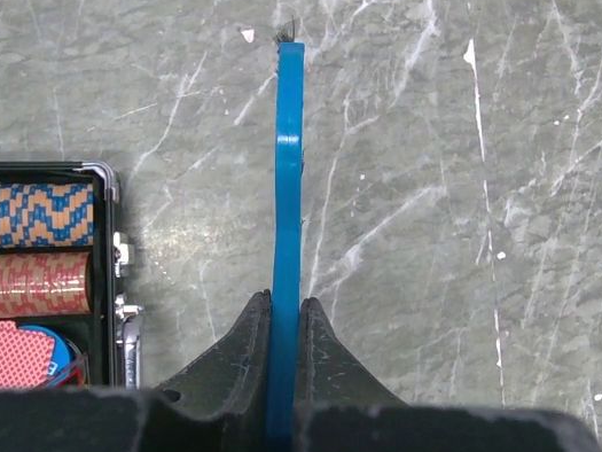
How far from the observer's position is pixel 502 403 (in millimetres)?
377

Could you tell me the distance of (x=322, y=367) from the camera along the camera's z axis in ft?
0.297

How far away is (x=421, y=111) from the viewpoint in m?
0.390

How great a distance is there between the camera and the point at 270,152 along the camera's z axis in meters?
0.371

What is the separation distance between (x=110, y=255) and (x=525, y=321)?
31.3cm

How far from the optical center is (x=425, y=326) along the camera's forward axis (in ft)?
1.229

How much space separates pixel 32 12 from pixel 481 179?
0.353 m

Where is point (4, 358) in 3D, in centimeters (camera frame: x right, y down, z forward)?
(-18.5, 8.3, 30.7)

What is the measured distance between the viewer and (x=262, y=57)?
0.376 m

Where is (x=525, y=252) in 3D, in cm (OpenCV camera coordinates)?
(18.1, 2.2, 39.2)

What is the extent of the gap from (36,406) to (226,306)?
1.069ft

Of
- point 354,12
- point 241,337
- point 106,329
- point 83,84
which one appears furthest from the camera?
point 354,12

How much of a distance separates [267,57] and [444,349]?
25.9cm

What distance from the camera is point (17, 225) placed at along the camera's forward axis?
0.298m

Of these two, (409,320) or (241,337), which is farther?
(409,320)

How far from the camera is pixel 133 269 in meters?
0.349
